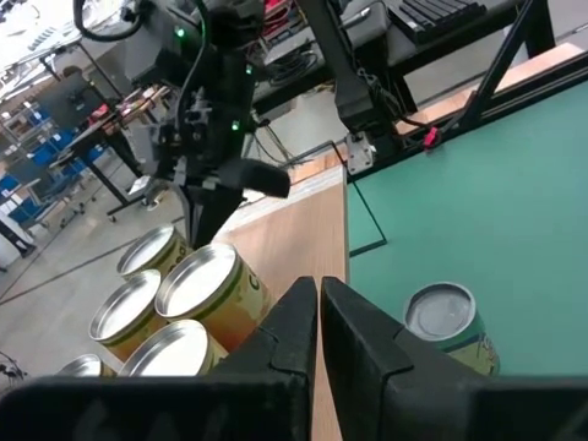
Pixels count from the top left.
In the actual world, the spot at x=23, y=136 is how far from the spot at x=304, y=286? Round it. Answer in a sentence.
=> I get 607 centimetres.
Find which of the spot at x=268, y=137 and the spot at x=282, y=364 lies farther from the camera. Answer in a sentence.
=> The spot at x=268, y=137 is farther.
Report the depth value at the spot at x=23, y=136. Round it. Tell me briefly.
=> Around 496 centimetres.
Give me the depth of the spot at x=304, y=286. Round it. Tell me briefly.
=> Depth: 10 centimetres.
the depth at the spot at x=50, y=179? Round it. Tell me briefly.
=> Looks like 521 centimetres.
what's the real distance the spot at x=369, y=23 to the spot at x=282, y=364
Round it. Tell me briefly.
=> 114 centimetres or so.
